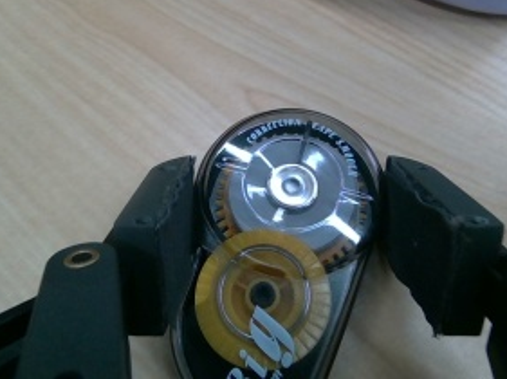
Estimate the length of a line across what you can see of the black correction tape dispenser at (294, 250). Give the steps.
Physical size ≈ 3.7 cm
Opposite edges: (202, 236), (364, 262)
Size in the image = √((364 − 202)² + (262 − 236)²) = 164 px
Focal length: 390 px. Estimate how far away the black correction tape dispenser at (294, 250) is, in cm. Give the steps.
Distance from the camera = focal length × physical size ÷ size in the image = 390 × 3.7 ÷ 164 = 8.8 cm
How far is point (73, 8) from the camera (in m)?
0.159
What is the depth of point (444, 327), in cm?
7.0
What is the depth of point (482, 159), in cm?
11.8
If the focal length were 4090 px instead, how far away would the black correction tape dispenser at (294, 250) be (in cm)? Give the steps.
Distance from the camera = focal length × physical size ÷ size in the image = 4090 × 3.7 ÷ 164 = 92.3 cm
